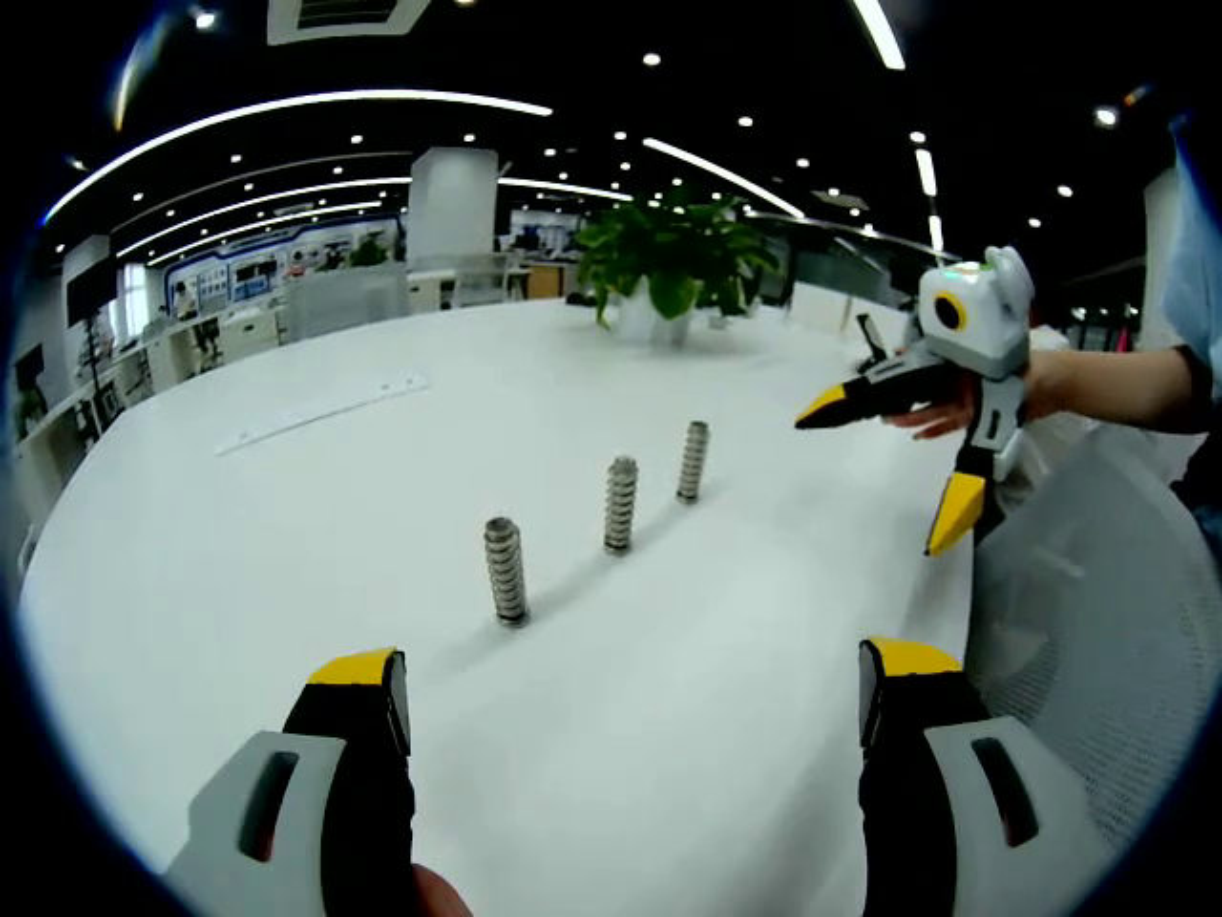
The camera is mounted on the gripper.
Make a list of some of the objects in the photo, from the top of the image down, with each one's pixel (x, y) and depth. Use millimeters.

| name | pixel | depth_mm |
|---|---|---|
| green potted plant | [367, 253] | 2257 |
| green potted plant | [671, 256] | 586 |
| grey mesh chair | [482, 279] | 2779 |
| white ruler | [302, 415] | 361 |
| metal spring | [697, 436] | 267 |
| metal spring | [621, 476] | 211 |
| metal spring | [503, 551] | 157 |

